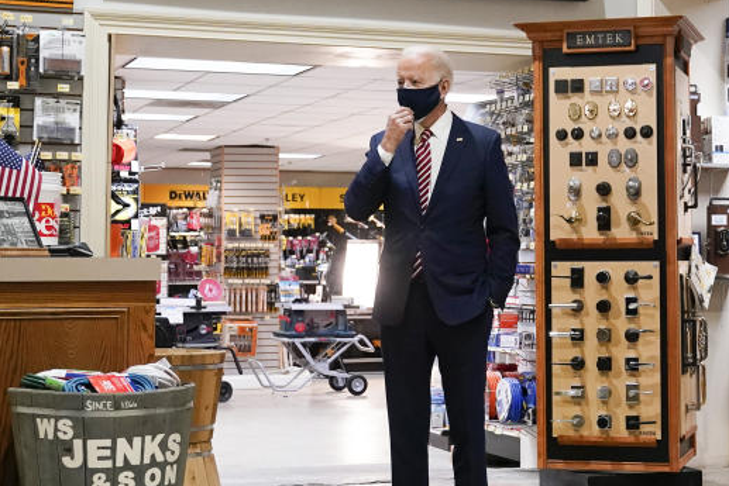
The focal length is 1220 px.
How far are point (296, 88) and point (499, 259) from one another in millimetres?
8821

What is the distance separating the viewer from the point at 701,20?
7.02 metres

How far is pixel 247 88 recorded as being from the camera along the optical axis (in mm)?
12463

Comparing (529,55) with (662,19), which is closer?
(662,19)

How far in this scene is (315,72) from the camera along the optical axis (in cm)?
1138

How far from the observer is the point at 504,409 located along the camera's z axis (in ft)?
22.3

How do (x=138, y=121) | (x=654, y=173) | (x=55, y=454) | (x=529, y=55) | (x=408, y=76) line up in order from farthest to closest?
1. (x=138, y=121)
2. (x=529, y=55)
3. (x=654, y=173)
4. (x=408, y=76)
5. (x=55, y=454)

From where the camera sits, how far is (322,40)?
657 centimetres

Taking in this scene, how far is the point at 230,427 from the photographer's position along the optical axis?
9154 mm

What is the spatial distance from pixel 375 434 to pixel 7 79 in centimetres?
393

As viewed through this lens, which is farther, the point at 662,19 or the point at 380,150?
the point at 662,19

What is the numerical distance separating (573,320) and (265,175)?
12505 mm

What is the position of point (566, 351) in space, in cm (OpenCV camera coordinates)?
(93, 50, 566)

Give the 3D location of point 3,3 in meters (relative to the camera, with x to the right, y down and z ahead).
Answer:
(-1.79, -1.19, 6.05)

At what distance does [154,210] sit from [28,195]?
11.6 m

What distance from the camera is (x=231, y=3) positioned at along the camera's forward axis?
21.2ft

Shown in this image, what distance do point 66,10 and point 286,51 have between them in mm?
1258

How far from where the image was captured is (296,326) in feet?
39.9

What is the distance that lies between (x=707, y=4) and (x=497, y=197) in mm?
3703

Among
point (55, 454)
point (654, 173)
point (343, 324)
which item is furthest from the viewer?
point (343, 324)

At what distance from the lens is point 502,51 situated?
689 cm

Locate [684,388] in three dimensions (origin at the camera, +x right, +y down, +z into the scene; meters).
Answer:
(1.46, 0.66, 5.62)

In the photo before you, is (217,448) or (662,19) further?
(217,448)
